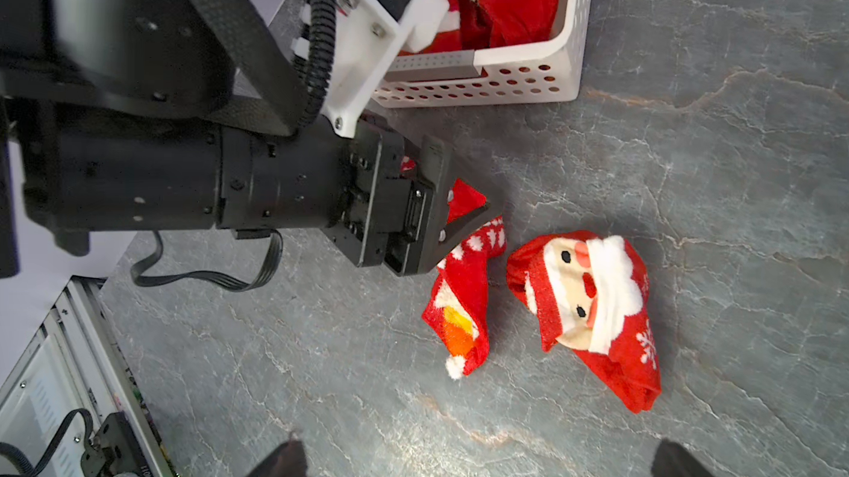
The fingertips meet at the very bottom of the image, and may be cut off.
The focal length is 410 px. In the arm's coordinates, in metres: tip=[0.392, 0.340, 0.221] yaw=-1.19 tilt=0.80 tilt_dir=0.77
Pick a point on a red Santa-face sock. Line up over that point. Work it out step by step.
Red Santa-face sock: at (578, 277)
Going straight down, the gripper lands at: (584, 395)
Gap right in the image ≈ 0.005 m
Gap up in the image ≈ 0.071 m
Image right, in the arm's axes = (cos(yaw), sin(yaw)) = (cos(-1.19), sin(-1.19)) = (0.372, -0.928)
Image up, in the arm's axes = (-sin(yaw), cos(yaw)) = (0.928, 0.372)
Move = gap right × image right + gap up × image up = 0.005 × (0.372, -0.928) + 0.071 × (0.928, 0.372) = (0.068, 0.022) m
Target = tip + move = (0.392, 0.340) + (0.068, 0.022) = (0.460, 0.362) m
Length of the move = √(0.068² + 0.022²) = 0.071 m
Already lined up (within 0.02 m)? 0.071 ≥ 0.02, so no
